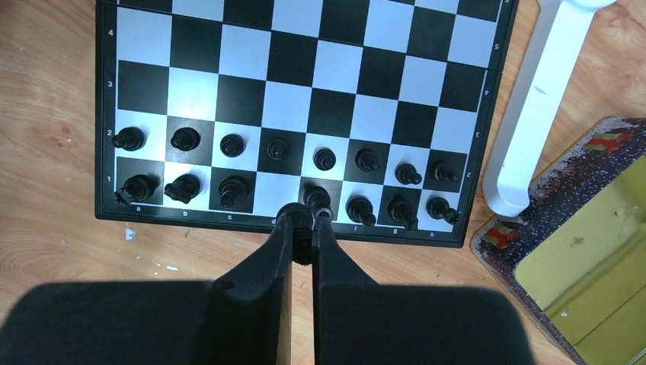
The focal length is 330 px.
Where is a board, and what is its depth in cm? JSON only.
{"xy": [346, 76], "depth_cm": 22.9}
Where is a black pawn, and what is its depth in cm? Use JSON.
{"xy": [129, 141], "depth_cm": 21.3}
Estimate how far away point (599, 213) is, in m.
0.298
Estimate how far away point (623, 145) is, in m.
0.243
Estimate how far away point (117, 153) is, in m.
0.221
